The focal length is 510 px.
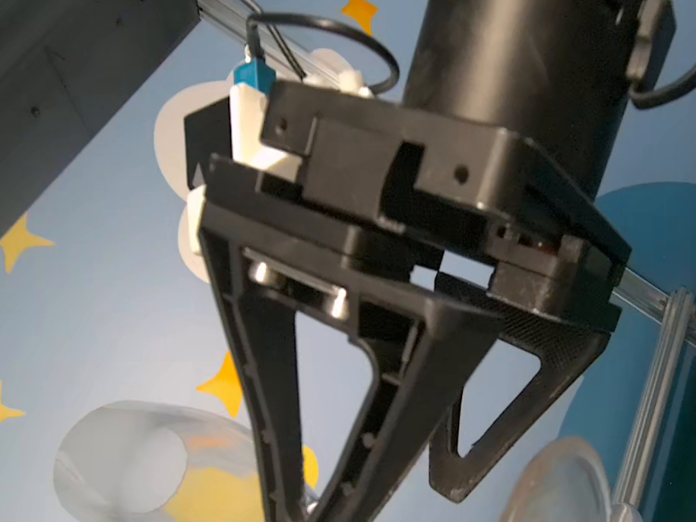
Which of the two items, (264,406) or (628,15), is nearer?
(628,15)

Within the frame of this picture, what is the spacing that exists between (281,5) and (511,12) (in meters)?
0.758

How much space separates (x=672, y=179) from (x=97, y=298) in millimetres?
740

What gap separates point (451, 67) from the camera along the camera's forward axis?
0.373ft

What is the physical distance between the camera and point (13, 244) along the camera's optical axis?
721mm

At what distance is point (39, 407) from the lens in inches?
25.53

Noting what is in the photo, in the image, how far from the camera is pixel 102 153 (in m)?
0.778

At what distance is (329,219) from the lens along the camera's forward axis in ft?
0.365

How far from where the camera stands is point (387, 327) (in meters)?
0.123

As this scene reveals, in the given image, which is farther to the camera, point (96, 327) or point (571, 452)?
point (96, 327)

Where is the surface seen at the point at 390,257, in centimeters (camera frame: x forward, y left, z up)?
(11.3, -1.0, 0.0)

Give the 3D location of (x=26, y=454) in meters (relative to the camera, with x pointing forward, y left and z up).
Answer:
(0.627, 0.336, -0.202)

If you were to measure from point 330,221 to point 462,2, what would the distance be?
0.170ft

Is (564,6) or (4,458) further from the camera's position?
(4,458)

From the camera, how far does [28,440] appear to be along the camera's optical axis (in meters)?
0.634

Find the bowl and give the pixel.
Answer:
(149, 473)

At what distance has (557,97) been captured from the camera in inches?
4.06

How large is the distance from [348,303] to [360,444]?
1.31 inches
